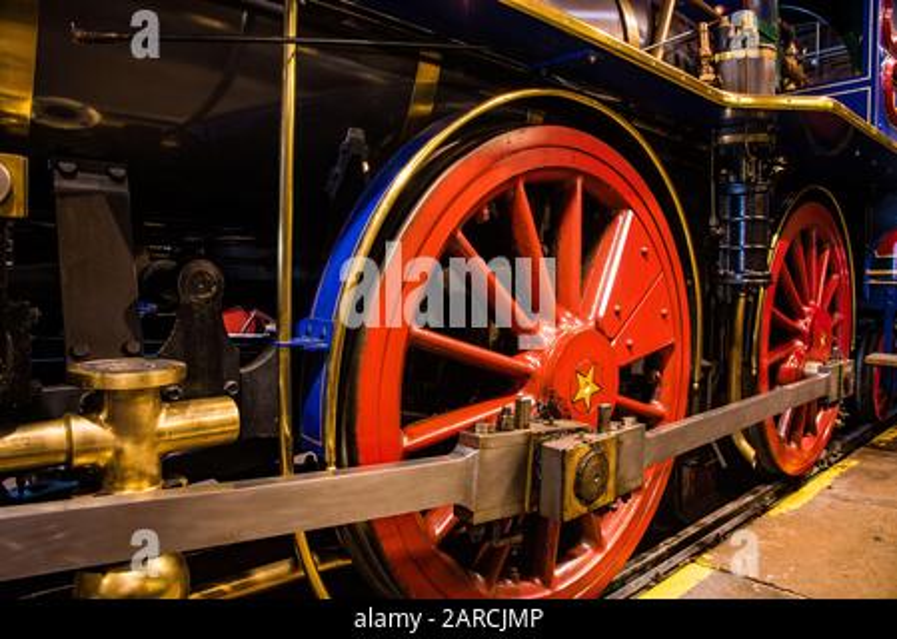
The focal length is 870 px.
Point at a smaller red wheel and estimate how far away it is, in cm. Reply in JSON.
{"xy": [804, 332], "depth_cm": 407.3}
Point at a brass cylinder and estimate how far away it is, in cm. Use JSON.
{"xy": [136, 580], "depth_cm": 187.8}
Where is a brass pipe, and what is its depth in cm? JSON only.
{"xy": [264, 580], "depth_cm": 222.4}
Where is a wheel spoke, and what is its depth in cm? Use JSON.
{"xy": [570, 250], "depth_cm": 274.7}
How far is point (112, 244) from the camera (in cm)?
207.2
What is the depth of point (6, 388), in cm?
187.8
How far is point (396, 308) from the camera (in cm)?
220.5
